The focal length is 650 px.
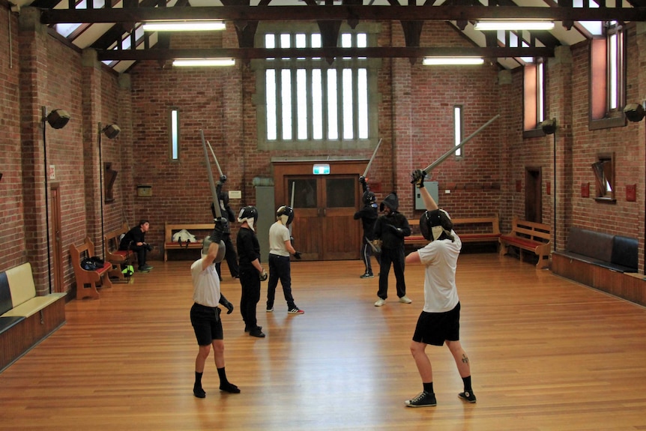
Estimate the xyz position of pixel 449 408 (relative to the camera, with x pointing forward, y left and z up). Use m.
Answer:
(5.46, -1.06, -1.62)

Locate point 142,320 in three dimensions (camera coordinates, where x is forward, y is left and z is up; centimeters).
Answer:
(891, 247, -143)

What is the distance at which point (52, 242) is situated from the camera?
9.76 m

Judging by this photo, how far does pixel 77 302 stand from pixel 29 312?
8.81 feet

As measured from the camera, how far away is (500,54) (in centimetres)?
1188

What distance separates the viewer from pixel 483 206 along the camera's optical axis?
15094mm

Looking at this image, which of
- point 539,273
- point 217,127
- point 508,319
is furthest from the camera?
point 217,127

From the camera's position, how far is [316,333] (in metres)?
8.04

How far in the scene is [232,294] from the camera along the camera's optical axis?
10.6 m

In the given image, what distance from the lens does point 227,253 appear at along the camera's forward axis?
11.7 m

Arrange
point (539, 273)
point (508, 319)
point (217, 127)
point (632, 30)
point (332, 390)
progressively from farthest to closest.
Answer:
point (217, 127) > point (539, 273) > point (632, 30) > point (508, 319) > point (332, 390)

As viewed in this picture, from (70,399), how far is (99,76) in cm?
785

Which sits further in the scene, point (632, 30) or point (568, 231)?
point (568, 231)

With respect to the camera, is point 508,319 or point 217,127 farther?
point 217,127

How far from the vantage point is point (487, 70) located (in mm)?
14883

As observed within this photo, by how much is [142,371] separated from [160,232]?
8.38 meters

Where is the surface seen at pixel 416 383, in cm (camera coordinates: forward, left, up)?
(611, -87, -157)

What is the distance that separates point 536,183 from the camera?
45.8 feet

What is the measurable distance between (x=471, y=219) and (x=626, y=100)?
516 centimetres

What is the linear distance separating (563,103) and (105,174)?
8941 mm

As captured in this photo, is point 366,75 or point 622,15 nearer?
point 622,15

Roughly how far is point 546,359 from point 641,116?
4387 mm

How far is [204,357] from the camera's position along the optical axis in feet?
18.8
